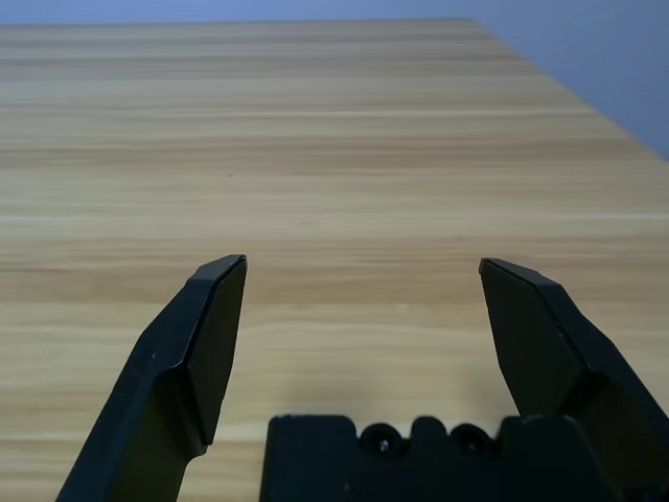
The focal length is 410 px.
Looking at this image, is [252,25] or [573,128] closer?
[573,128]

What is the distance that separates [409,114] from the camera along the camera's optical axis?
403mm

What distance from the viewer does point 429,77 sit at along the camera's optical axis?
0.453 metres

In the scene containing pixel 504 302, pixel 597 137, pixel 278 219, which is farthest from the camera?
pixel 597 137

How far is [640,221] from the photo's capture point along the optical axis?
0.274 m

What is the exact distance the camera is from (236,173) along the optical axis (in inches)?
13.17

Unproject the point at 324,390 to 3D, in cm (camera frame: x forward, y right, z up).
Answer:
(18.7, -0.2, -6.4)

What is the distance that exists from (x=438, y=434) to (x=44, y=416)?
195 mm

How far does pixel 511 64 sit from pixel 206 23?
0.429 m

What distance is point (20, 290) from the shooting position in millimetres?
258

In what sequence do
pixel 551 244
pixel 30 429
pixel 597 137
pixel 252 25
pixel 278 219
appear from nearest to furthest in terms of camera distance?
1. pixel 30 429
2. pixel 551 244
3. pixel 278 219
4. pixel 597 137
5. pixel 252 25

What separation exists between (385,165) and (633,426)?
285 millimetres

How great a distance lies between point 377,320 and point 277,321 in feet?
0.177

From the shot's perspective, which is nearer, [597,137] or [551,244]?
[551,244]

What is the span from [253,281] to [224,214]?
7.1 centimetres

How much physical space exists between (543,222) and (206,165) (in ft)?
0.855

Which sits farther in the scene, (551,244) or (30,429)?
(551,244)

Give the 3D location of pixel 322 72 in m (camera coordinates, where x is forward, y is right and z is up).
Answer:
(0.469, -0.007, 0.202)

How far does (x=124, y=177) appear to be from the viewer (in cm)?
33.6

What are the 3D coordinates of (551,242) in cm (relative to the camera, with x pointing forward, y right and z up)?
(26.3, 14.3, 0.5)

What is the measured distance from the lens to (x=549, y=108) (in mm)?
406

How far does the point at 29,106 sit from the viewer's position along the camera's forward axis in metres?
0.432

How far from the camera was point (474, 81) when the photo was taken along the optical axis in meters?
0.448
